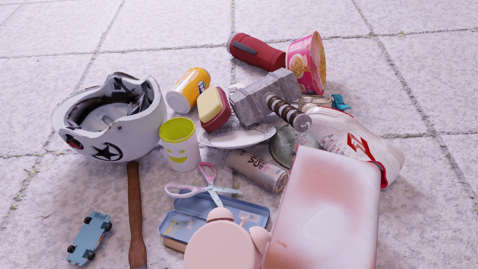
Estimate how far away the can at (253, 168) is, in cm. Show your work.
Opposite edges: (228, 155), (285, 185)
True size across the view ≈ 14.4 cm
Apparent size = √((285 − 228)² + (185 − 155)²) = 64 px
Focal length ≈ 340 px
Distance = focal length × true size / apparent size = 340 × 14.4 / 64 = 76.5 cm
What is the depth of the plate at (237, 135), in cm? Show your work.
Opposite edges: (198, 138), (275, 133)
True size across the view ≈ 18.8 cm
Apparent size = √((275 − 198)² + (138 − 133)²) = 77 px
Distance = focal length × true size / apparent size = 340 × 18.8 / 77 = 83.0 cm
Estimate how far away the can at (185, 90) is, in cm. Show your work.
Opposite edges: (206, 71), (171, 108)
True size across the view ≈ 14.7 cm
Apparent size = √((206 − 171)² + (108 − 71)²) = 51 px
Distance = focal length × true size / apparent size = 340 × 14.7 / 51 = 98.0 cm
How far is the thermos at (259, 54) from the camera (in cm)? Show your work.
Opposite edges: (227, 40), (285, 65)
True size across the view ≈ 20.0 cm
Apparent size = √((285 − 227)² + (65 − 40)²) = 63 px
Distance = focal length × true size / apparent size = 340 × 20.0 / 63 = 107.9 cm
